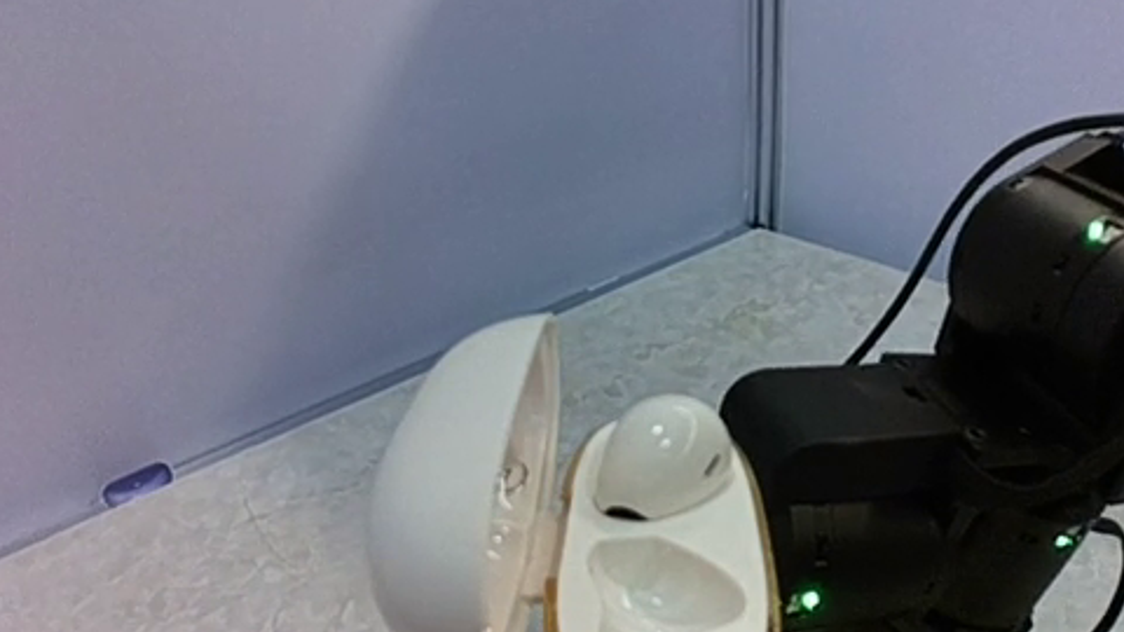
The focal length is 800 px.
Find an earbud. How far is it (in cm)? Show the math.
Pixel: (668, 459)
Edges: (602, 457), (731, 457)
Apparent span = 731 - 602 = 129 px
Physical span: about 1.5 cm
Distance = focal length * physical span / apparent span = 800 * 1.5 / 129 = 9.3 cm
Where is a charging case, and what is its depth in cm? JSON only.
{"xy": [663, 607], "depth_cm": 7.4}
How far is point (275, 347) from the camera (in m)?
0.602
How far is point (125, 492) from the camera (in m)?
0.504
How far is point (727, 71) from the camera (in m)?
0.927
